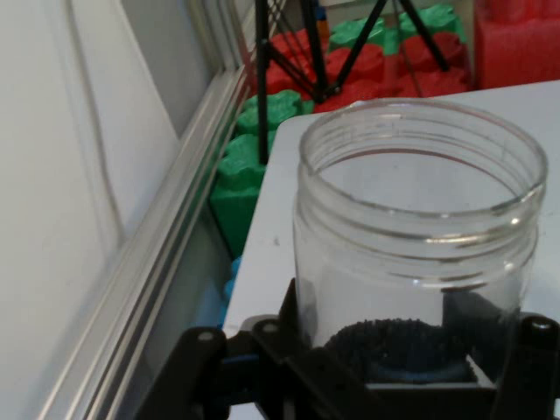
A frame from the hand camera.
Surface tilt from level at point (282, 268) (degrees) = 0
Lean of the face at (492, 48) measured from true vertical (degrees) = 4
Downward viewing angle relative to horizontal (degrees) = 36
